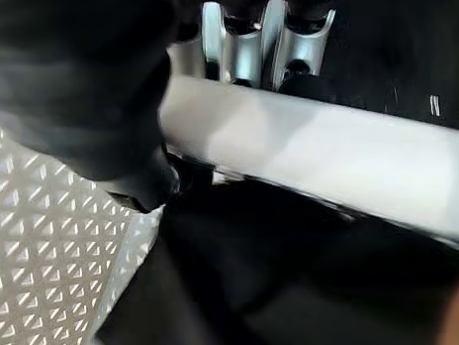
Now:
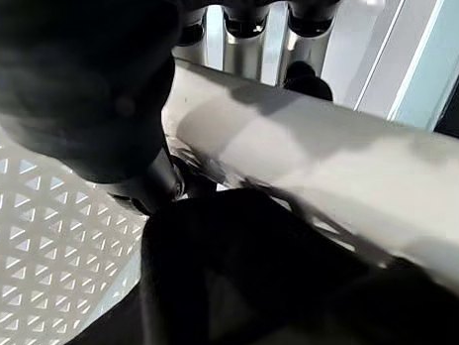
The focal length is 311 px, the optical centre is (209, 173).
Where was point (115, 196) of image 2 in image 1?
on the gripper
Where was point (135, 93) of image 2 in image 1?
on the gripper
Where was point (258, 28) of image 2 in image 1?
on the gripper
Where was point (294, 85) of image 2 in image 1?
on the gripper
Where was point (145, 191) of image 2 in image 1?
on the gripper
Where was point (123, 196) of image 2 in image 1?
on the gripper
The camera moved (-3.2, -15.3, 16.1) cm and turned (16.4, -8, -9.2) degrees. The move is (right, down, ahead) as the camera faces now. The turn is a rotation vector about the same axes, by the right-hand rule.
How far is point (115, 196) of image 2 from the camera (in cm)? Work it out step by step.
Match in image 1: it moves with the camera, so can't triangulate
Depth by eye ≈ 8.7 cm
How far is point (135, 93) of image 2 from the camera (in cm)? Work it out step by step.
Match in image 1: it moves with the camera, so can't triangulate
Depth by eye ≈ 5.8 cm
